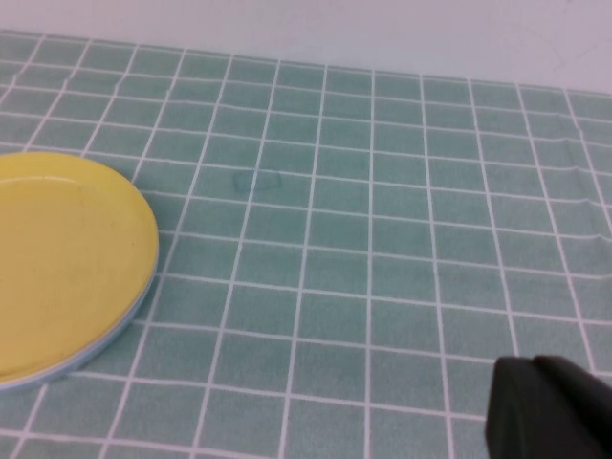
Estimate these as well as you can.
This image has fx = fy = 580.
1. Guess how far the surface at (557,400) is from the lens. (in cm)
Maybe 9.2 centimeters.
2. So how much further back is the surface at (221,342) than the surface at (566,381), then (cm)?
Around 26.7 centimeters, I think.
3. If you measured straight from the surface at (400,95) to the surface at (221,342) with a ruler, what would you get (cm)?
Around 31.8 centimeters, point to point.
